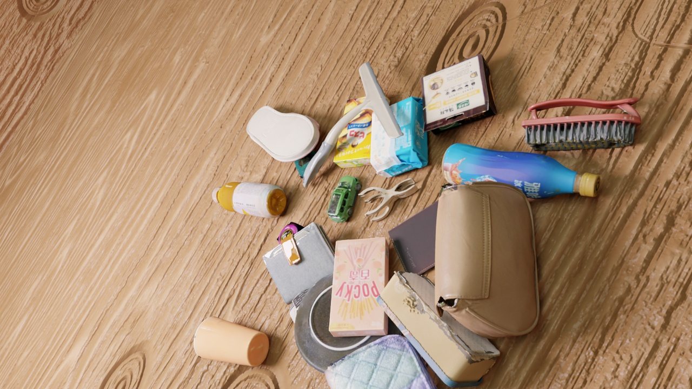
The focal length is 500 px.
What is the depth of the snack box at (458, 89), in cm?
83.6
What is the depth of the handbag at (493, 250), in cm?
65.6
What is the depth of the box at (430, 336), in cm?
67.6
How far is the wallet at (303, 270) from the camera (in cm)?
87.7
